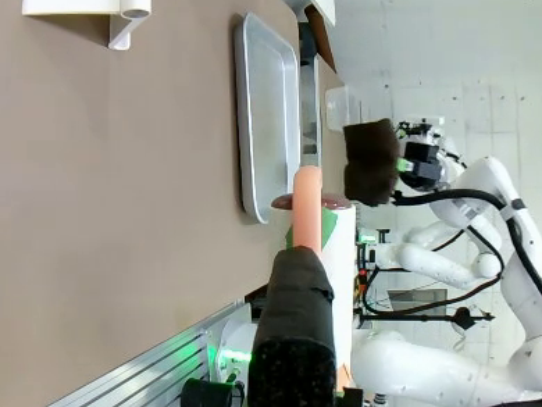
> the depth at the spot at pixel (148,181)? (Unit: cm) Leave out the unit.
56.1
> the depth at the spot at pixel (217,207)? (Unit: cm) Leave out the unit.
73.2
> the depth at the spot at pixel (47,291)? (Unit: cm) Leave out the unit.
39.9
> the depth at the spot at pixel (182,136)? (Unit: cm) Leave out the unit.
63.8
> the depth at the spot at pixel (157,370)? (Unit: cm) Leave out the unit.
81.0
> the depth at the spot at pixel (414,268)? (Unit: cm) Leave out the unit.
200.1
